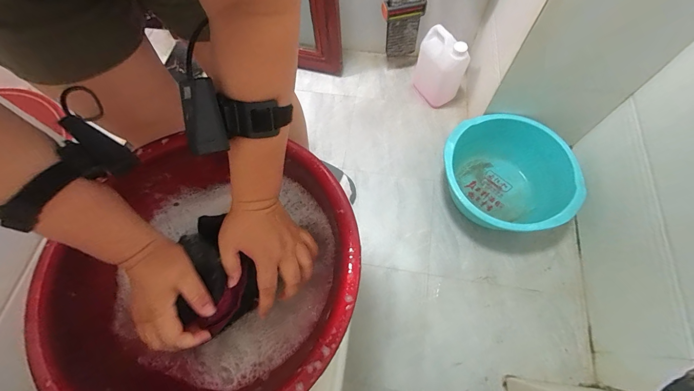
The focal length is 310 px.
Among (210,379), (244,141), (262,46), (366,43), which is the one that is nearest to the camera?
(262,46)

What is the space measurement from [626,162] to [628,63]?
22.9 cm

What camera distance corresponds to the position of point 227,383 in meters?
0.38

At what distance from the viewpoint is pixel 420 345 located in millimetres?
808

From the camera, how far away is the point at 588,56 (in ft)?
2.57

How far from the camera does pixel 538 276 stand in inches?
33.98

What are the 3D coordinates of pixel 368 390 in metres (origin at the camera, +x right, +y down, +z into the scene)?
(0.054, 0.482, 0.776)

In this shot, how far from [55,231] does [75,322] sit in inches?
5.58

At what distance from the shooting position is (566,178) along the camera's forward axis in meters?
0.83

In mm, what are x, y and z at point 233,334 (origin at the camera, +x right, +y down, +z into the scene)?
(-147, 180, 406)

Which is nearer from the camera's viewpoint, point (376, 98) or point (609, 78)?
point (609, 78)

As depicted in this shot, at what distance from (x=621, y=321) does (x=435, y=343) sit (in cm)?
42.3

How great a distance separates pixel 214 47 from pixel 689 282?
2.839 ft

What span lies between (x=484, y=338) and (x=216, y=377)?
68.9cm

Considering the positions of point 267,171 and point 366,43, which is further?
point 366,43

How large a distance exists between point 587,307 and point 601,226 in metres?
0.21

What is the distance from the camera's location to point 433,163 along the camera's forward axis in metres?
1.01

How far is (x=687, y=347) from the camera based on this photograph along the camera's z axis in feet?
1.86

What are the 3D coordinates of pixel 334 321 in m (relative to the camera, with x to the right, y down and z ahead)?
(-0.013, 0.133, 0.330)

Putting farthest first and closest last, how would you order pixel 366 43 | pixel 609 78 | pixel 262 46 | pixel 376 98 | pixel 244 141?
1. pixel 366 43
2. pixel 376 98
3. pixel 609 78
4. pixel 244 141
5. pixel 262 46

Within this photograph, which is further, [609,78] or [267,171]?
[609,78]

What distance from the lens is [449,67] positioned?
3.032ft

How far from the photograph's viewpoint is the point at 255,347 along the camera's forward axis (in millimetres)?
399
